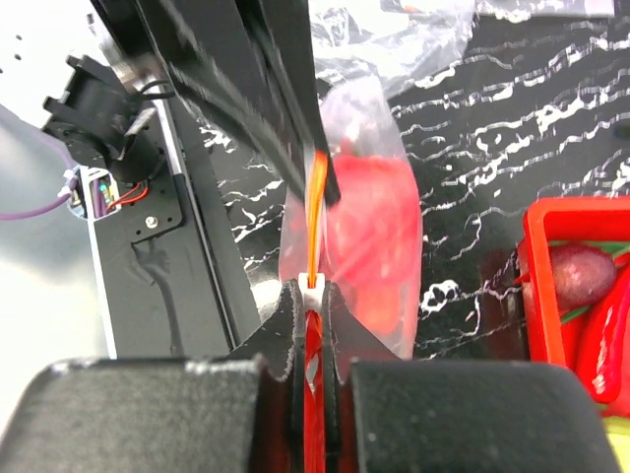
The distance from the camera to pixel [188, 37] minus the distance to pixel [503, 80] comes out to -35.3 cm.
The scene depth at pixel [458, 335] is 37.9 cm.
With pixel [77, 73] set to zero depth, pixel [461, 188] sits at 8.2 cm.
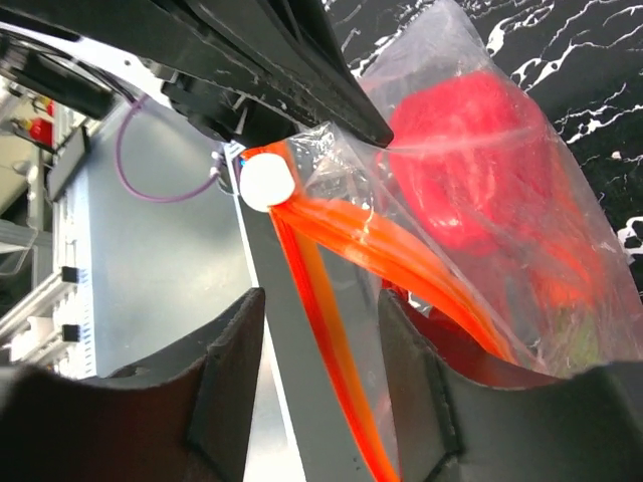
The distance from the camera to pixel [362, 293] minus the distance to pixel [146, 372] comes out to 31.5 cm.
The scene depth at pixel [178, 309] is 52.5 cm.
